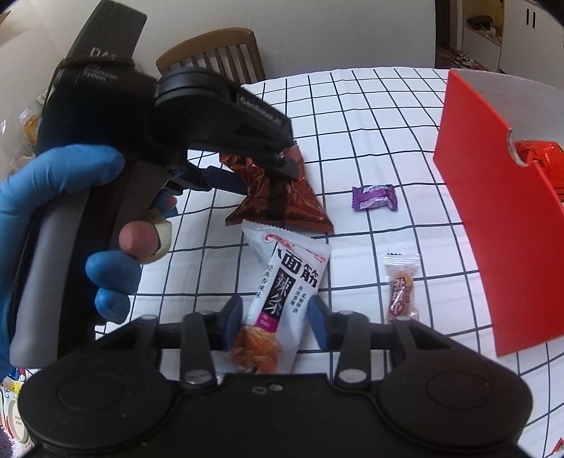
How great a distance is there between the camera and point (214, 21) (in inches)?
27.44

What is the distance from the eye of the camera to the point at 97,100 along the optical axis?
0.070 meters

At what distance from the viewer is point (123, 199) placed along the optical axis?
10.5cm

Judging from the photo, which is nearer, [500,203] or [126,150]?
[126,150]

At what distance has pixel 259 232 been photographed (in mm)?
168

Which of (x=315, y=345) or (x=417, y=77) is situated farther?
(x=417, y=77)

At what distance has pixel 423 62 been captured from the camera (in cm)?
80.7

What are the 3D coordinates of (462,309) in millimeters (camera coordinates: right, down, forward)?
(135, 50, 152)

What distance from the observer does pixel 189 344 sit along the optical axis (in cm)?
7.2

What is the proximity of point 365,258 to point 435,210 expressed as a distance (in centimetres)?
8.1

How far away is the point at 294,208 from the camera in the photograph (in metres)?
0.201

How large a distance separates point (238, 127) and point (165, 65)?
3.358ft

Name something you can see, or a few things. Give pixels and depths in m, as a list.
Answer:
- white snack pouch [285,289]: 0.141 m
- red box [493,218]: 0.134 m

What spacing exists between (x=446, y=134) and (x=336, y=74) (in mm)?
249

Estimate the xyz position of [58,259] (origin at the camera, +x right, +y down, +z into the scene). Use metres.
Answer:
(-0.088, 0.008, 0.079)

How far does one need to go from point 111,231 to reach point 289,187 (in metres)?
0.133

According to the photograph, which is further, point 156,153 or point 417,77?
point 417,77

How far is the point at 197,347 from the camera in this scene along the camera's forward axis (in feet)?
0.231
